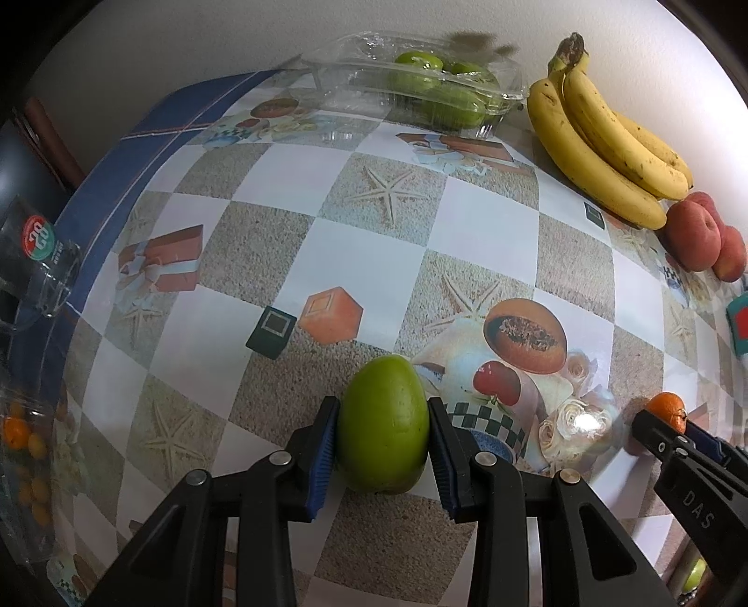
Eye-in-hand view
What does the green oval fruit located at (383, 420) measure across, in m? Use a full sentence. The green oval fruit located at (383, 420) is approximately 0.032 metres in width.
